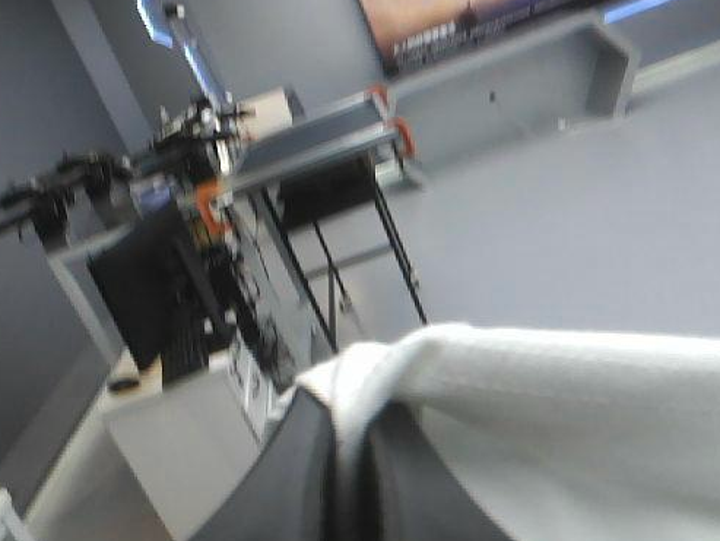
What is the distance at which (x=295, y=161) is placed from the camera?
7.955 feet

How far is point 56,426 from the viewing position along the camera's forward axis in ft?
10.988

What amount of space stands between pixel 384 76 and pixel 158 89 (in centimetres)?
164.5

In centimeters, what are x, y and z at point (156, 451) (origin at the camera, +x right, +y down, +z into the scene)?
(-61.0, 54.2, 219.0)

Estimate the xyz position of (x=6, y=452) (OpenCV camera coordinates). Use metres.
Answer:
(-1.445, 0.743, 2.983)

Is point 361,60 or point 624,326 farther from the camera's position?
point 361,60

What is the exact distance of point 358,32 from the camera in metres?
4.803

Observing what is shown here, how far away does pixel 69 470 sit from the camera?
3166mm

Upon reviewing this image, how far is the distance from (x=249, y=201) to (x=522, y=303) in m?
1.224

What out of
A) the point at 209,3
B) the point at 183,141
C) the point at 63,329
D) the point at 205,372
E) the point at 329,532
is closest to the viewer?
the point at 329,532

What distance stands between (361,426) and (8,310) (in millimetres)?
3552

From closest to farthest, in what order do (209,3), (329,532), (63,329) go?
(329,532) → (63,329) → (209,3)

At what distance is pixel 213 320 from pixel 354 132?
82.6cm

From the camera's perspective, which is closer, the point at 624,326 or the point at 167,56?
the point at 624,326

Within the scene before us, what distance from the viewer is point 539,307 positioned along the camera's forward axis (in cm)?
296.5

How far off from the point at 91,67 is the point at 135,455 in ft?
11.987

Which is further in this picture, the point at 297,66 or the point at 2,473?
the point at 297,66

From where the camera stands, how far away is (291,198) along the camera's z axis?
2.730m

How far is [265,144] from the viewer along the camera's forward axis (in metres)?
2.937

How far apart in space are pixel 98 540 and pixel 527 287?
6.418 ft

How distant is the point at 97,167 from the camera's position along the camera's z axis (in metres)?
2.927

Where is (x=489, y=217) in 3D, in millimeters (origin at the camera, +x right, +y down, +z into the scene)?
(727, -300, 4050)

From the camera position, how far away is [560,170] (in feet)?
14.293
